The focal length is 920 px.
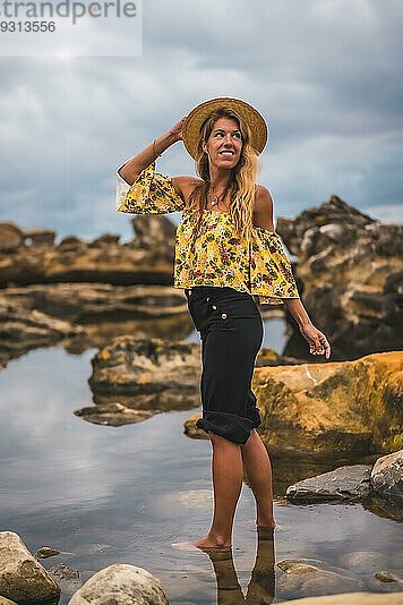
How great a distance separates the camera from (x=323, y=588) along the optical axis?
11.0 feet

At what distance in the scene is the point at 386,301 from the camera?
40.9ft

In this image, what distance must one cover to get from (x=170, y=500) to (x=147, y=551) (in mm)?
907

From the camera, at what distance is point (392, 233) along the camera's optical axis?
43.6 feet

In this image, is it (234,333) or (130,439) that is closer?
(234,333)

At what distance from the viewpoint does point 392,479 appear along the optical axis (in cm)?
470

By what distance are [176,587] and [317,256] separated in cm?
1045

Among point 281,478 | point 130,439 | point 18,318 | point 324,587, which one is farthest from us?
point 18,318

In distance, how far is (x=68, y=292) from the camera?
75.8ft

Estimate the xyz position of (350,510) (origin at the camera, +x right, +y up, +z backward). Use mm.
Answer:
(725, -1012, -4500)

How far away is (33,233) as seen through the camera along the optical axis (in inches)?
1504

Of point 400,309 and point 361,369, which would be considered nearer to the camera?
point 361,369

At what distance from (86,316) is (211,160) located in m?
18.4

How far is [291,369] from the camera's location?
20.8 feet

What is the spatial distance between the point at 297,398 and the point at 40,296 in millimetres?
17094

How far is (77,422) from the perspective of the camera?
727 cm

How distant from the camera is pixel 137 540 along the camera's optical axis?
405cm

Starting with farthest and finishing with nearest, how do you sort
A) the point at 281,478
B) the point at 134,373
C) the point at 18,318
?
the point at 18,318 → the point at 134,373 → the point at 281,478

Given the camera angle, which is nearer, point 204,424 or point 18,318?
point 204,424

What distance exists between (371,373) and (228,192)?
231 centimetres

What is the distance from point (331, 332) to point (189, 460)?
716 cm

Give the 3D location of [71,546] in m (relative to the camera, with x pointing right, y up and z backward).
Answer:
(-0.56, -1.05, -3.98)

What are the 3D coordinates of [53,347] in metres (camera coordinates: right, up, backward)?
(-2.33, -0.71, -14.60)
